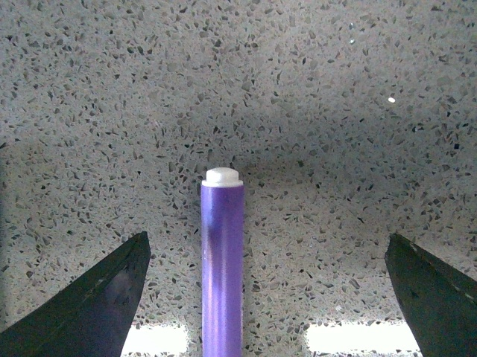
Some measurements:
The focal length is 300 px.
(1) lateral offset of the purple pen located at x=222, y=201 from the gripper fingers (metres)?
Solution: 0.014 m left
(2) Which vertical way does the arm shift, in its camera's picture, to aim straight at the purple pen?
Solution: Up
